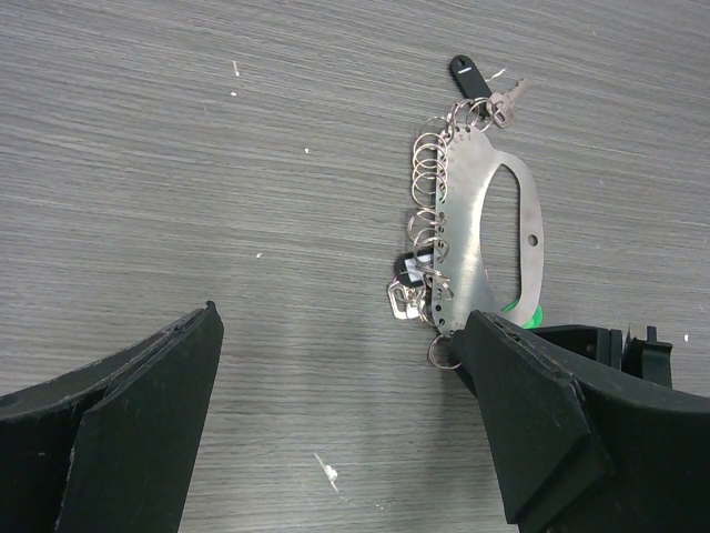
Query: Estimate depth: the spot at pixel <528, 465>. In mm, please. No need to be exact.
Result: 101 mm.
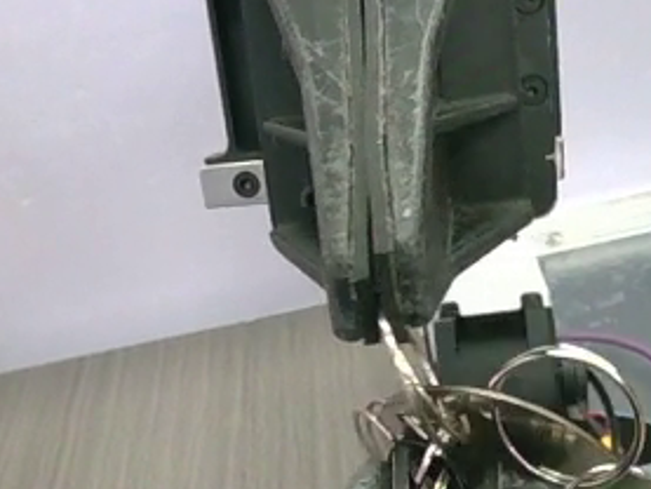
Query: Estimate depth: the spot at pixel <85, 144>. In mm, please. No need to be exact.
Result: 784 mm.
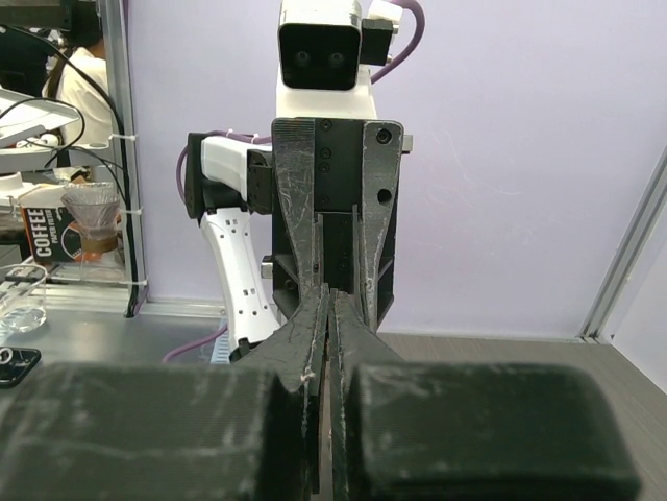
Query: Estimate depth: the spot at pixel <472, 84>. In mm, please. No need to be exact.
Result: 703 mm.
